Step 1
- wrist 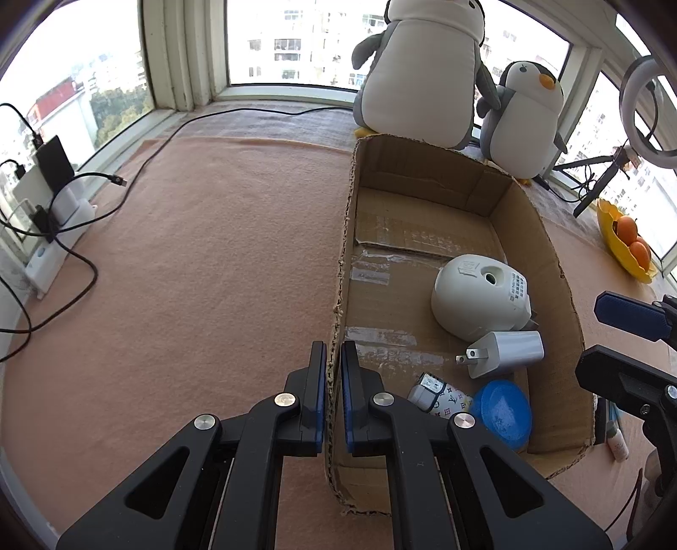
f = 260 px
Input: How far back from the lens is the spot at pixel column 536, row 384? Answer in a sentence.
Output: The spot at pixel column 536, row 384 appears at a camera distance of 14.4 cm.
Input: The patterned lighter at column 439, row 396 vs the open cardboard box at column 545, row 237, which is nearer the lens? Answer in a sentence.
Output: In the comparison between the patterned lighter at column 439, row 396 and the open cardboard box at column 545, row 237, the closer to the camera is the patterned lighter.
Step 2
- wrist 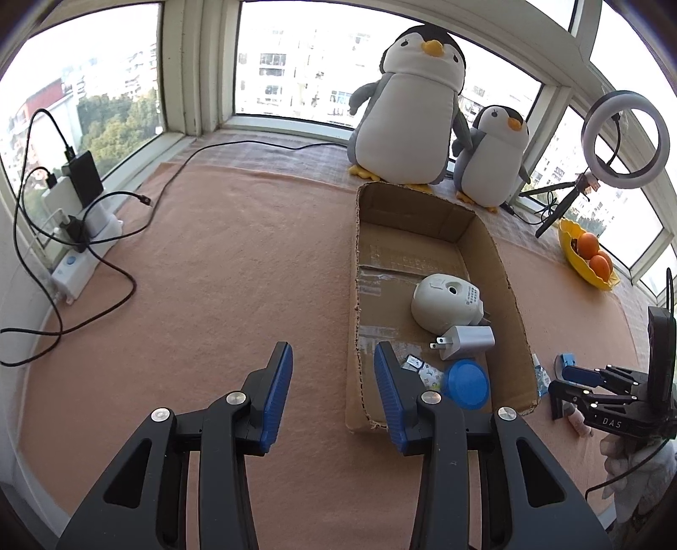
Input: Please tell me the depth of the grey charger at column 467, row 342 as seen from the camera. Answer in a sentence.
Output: From where the picture was taken, the grey charger at column 467, row 342 is about 20.4 cm away.
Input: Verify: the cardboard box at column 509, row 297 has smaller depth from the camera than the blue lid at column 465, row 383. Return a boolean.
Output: False
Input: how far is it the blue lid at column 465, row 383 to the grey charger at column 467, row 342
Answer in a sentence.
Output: The vector from the blue lid at column 465, row 383 to the grey charger at column 467, row 342 has a length of 3.7 cm.
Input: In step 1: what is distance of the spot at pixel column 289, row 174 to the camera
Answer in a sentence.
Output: The range from the camera to the spot at pixel column 289, row 174 is 25.9 cm.
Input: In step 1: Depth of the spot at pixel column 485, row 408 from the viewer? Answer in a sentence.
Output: Looking through the camera, the spot at pixel column 485, row 408 is about 11.8 cm away.
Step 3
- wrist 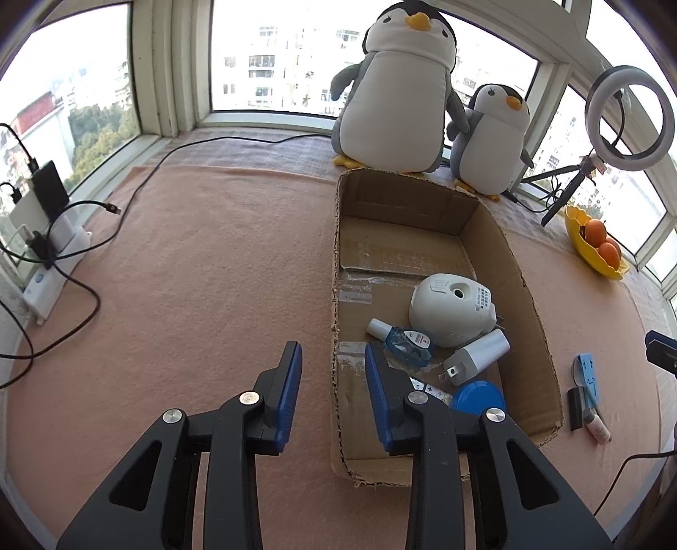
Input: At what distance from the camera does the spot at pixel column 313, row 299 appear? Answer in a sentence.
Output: The spot at pixel column 313, row 299 has a depth from the camera of 22.1 cm.
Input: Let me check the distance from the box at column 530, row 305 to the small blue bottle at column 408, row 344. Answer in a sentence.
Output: Taking depth into account, the box at column 530, row 305 and the small blue bottle at column 408, row 344 are 11.7 cm apart.
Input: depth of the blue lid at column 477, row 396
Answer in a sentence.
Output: The depth of the blue lid at column 477, row 396 is 15.3 cm.
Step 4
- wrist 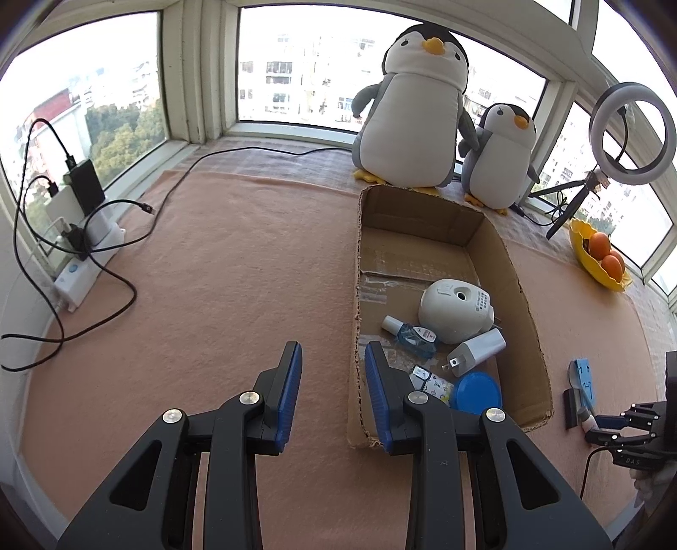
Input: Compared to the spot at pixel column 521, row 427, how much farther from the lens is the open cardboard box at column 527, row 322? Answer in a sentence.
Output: In this image, the open cardboard box at column 527, row 322 is behind the spot at pixel column 521, row 427 by roughly 3.4 cm.
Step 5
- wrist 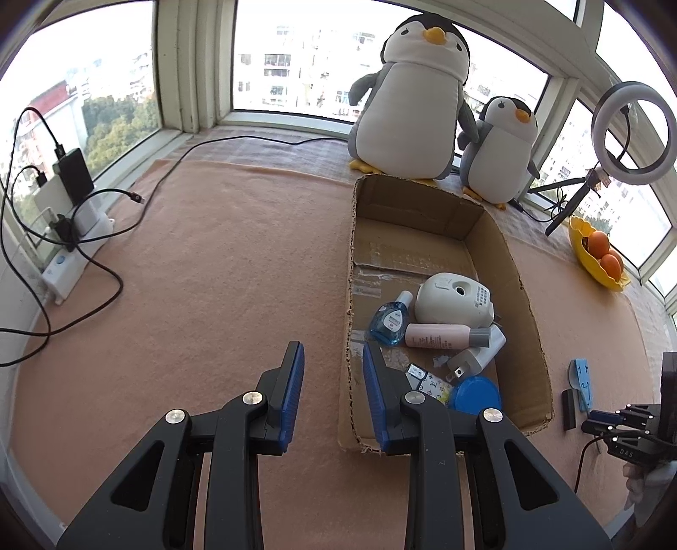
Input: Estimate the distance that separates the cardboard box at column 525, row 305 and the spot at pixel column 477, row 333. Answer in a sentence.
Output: The distance separating the cardboard box at column 525, row 305 and the spot at pixel column 477, row 333 is roughly 7.2 cm.
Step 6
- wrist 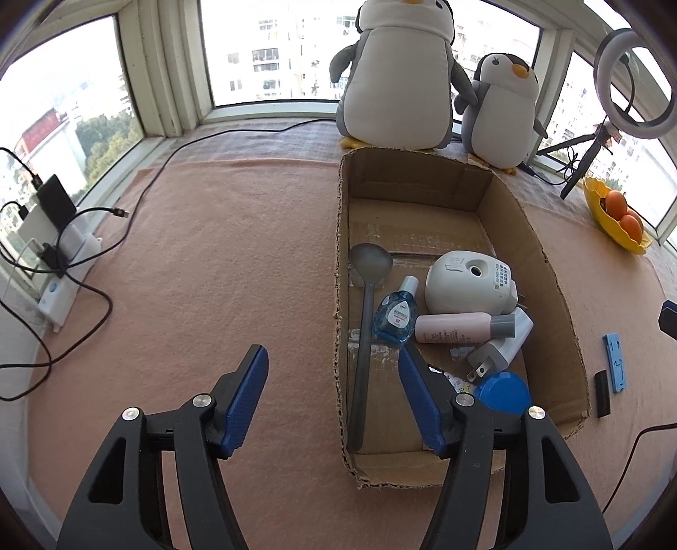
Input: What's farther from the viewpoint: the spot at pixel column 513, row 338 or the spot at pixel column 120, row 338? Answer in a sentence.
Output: Between the spot at pixel column 513, row 338 and the spot at pixel column 120, row 338, the one lying at greater depth is the spot at pixel column 120, row 338.
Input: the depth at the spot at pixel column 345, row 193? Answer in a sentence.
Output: From the viewpoint of this photo, the spot at pixel column 345, row 193 is 20.6 cm away.
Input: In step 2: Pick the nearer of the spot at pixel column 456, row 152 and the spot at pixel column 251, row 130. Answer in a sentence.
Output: The nearer to the camera, of the spot at pixel column 456, row 152 and the spot at pixel column 251, row 130, is the spot at pixel column 456, row 152.
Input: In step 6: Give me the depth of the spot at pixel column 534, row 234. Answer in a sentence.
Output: The distance between the lens and the spot at pixel column 534, row 234 is 17.4 cm.
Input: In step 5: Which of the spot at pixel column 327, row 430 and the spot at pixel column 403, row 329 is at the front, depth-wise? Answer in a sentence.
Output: Of the spot at pixel column 327, row 430 and the spot at pixel column 403, row 329, the one in front from the camera's view is the spot at pixel column 327, row 430.
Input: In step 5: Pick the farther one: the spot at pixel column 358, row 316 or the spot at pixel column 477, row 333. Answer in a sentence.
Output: As for the spot at pixel column 358, row 316 and the spot at pixel column 477, row 333, the farther away is the spot at pixel column 358, row 316.
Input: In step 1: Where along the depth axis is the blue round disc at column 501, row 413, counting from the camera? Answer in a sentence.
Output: The depth of the blue round disc at column 501, row 413 is 11.5 cm.
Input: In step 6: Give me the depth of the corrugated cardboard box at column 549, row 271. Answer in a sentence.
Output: Looking through the camera, the corrugated cardboard box at column 549, row 271 is about 15.5 cm away.
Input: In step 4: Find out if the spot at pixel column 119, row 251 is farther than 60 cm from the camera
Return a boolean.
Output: False
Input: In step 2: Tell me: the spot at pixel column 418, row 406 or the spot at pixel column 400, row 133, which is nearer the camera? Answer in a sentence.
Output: Out of the spot at pixel column 418, row 406 and the spot at pixel column 400, row 133, closest to the camera is the spot at pixel column 418, row 406.
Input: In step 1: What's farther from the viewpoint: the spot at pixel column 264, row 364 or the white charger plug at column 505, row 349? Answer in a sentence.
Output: Between the white charger plug at column 505, row 349 and the spot at pixel column 264, row 364, the one that lies farther from the camera is the spot at pixel column 264, row 364.
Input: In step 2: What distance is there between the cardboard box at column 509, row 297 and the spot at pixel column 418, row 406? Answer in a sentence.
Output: The straight-line distance between the cardboard box at column 509, row 297 and the spot at pixel column 418, row 406 is 22.0 cm.
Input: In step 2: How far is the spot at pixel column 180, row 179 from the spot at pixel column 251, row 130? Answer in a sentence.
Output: distance from the spot at pixel column 180, row 179 to the spot at pixel column 251, row 130 is roughly 22.0 cm
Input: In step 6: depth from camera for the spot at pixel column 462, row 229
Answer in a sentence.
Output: Seen from the camera, the spot at pixel column 462, row 229 lies at a depth of 25.1 cm.
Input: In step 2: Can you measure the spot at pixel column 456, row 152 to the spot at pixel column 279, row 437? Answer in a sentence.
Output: A straight line from the spot at pixel column 456, row 152 to the spot at pixel column 279, row 437 would be 49.8 cm long.
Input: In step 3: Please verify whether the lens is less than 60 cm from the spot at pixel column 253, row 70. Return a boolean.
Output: True
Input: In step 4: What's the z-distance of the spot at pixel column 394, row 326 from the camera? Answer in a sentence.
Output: Relative to the camera, the spot at pixel column 394, row 326 sits at a depth of 22.3 cm.
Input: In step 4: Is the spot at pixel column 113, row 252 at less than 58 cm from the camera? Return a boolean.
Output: True
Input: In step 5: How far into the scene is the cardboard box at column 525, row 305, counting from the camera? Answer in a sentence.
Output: The cardboard box at column 525, row 305 lies at roughly 19.3 cm from the camera.
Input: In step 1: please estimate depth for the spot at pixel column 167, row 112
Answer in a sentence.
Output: The distance between the lens and the spot at pixel column 167, row 112 is 34.2 cm.
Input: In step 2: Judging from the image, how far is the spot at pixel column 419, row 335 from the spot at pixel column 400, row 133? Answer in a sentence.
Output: The distance separating the spot at pixel column 419, row 335 and the spot at pixel column 400, row 133 is roughly 30.4 cm.
